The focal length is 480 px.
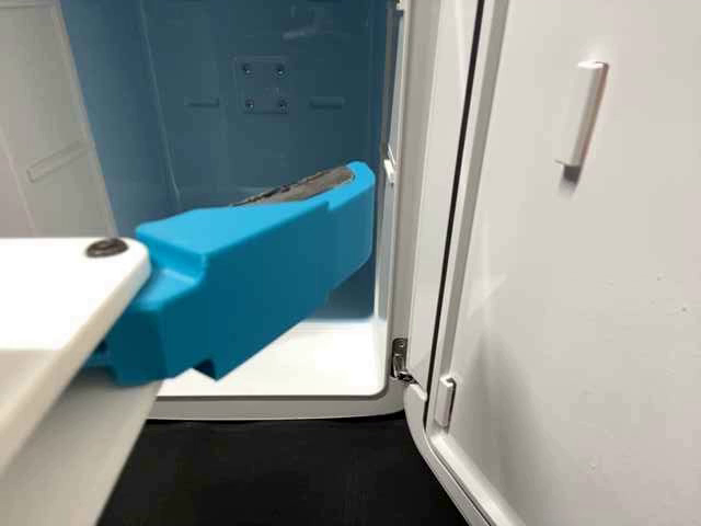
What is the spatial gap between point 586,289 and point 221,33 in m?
0.361

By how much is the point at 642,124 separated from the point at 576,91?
25mm

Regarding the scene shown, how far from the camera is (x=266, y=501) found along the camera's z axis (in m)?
0.303

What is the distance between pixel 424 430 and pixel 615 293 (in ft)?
0.577

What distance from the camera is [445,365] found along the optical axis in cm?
27.5

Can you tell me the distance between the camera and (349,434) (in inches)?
13.56

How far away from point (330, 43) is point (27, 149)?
250mm

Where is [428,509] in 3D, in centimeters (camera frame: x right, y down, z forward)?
(5.1, 15.1, 29.7)

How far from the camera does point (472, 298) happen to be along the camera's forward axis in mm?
245

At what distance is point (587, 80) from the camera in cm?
15.9

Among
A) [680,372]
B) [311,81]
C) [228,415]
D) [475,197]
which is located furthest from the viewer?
[311,81]

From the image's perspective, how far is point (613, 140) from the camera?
0.521ft

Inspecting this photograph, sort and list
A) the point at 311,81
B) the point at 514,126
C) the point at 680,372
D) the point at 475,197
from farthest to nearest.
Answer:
the point at 311,81, the point at 475,197, the point at 514,126, the point at 680,372

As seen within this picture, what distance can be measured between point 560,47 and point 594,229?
66 mm

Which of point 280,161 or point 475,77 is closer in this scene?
point 475,77

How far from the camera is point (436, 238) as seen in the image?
0.845ft

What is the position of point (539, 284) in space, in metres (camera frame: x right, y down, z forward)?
(0.081, 0.009, 0.201)

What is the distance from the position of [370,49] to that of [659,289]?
33.2 cm

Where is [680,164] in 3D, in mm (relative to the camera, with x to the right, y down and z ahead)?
(98, -29, 141)

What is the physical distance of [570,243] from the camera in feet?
0.600

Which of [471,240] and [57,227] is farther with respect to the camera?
[57,227]

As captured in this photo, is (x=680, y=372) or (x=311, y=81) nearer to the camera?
(x=680, y=372)

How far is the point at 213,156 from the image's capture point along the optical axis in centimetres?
45.5
